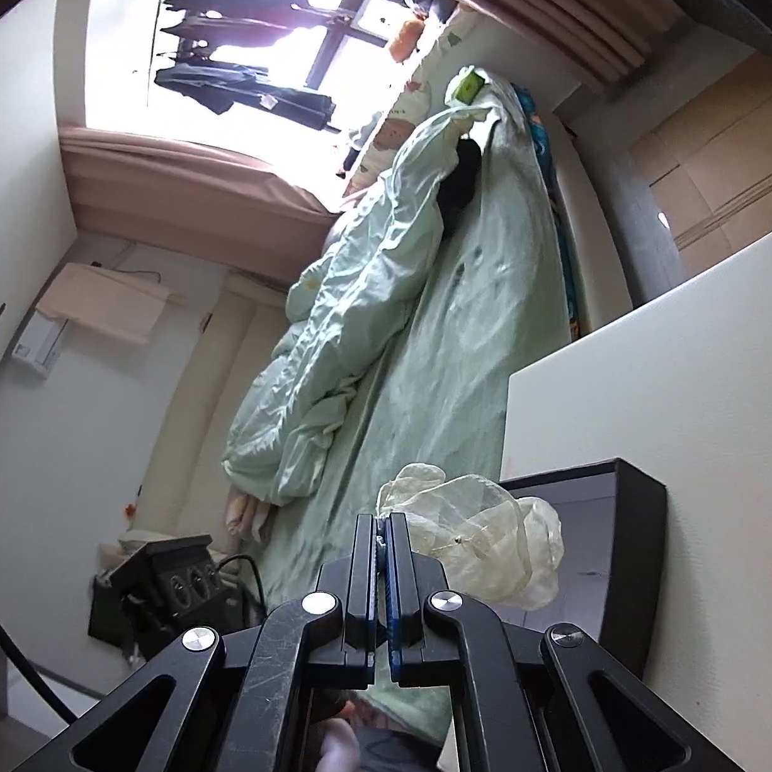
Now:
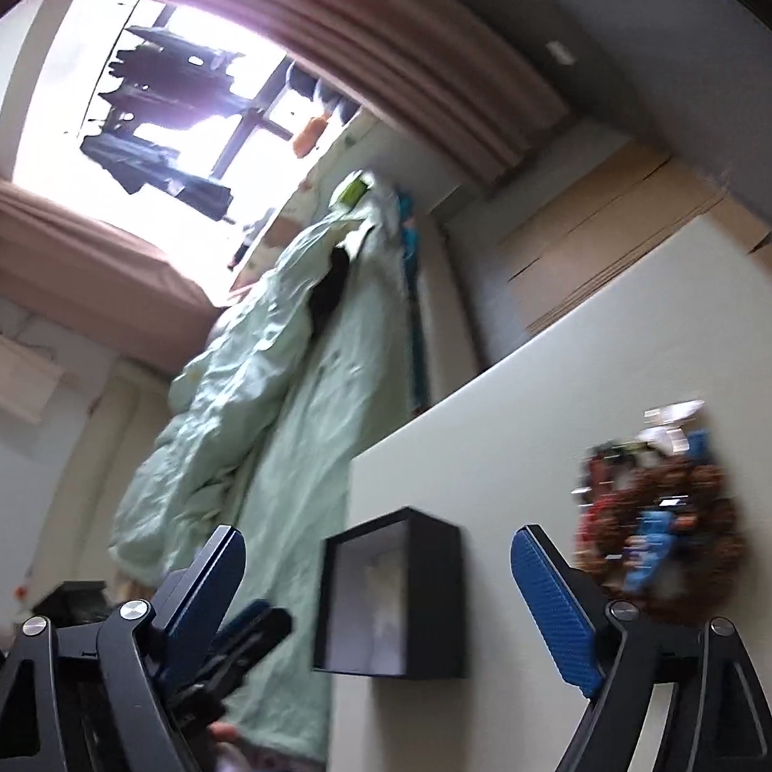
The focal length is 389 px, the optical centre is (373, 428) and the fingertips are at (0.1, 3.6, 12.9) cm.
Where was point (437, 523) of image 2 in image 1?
[647, 479]
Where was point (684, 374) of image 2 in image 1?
out of view
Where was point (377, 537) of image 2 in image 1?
[569, 486]
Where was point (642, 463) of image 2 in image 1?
out of view
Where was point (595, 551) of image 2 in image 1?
out of view
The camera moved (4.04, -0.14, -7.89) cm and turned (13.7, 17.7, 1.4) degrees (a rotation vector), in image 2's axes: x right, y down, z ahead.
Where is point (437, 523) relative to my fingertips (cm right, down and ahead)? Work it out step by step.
Match in image 1: (647, 479)
Lens distortion: too large to triangulate
Depth by eye: about 25.6 cm
Right of the camera: about 4.4 cm
Down from the camera: about 6.5 cm
Offset = (right, down, depth) - fingertips = (4.4, 6.5, 25.6) - (0.1, 3.6, 12.9) = (4.3, 2.9, 12.7) cm
Would closing now pinch that exact spot? no
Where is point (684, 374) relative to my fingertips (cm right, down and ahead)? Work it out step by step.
Match in image 1: out of view, so can't triangulate
Depth by eye: about 17.1 cm
Right of the camera: about 18.1 cm
Down from the camera: about -3.2 cm
Offset = (right, down, depth) - fingertips = (18.1, -3.2, 17.1) - (0.1, 3.6, 12.9) = (18.0, -6.8, 4.2) cm
Would closing now pinch that exact spot? no
